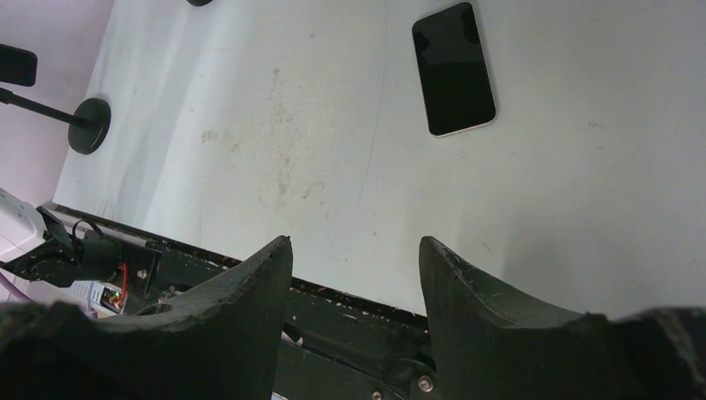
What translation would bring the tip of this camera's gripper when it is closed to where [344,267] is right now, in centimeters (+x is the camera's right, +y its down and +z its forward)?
(-1.3, 5.9, 25.9)

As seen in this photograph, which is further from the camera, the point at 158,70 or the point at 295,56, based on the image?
the point at 158,70

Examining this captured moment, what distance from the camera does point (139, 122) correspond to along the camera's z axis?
631 millimetres

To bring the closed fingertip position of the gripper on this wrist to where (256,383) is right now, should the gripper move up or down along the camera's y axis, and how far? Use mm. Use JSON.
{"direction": "down", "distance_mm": 32}

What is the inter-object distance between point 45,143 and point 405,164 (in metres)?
0.760

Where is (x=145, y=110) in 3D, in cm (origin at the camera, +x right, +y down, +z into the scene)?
(-37.4, -16.0, 63.0)

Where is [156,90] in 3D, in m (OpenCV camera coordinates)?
(-0.354, -0.194, 0.628)

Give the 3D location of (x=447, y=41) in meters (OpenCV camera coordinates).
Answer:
(0.101, -0.177, 0.396)

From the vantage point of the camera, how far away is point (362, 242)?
404mm

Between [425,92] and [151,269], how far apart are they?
46.3cm

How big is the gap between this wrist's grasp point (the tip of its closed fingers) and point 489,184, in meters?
0.248

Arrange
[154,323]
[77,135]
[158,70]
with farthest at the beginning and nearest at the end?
[77,135] → [158,70] → [154,323]

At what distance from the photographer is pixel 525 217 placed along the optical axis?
0.336m

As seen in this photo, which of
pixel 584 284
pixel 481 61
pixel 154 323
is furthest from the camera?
pixel 481 61

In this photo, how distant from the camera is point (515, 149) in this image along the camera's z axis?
0.351 m

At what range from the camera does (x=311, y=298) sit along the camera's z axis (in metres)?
0.416

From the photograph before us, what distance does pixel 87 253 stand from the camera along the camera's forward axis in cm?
51.5

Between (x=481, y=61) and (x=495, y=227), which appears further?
(x=481, y=61)

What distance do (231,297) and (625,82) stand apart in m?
0.384

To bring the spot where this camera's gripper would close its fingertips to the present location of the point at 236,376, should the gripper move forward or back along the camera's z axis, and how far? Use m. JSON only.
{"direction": "back", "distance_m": 0.067}

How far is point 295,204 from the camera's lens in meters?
0.452

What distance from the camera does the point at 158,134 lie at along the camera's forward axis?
0.600 m

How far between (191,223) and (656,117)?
55.9 centimetres

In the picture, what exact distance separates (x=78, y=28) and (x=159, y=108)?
33.5 cm

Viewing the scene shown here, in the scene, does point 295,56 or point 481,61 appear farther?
point 295,56

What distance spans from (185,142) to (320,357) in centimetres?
39.1

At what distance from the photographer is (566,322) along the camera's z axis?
0.207 feet
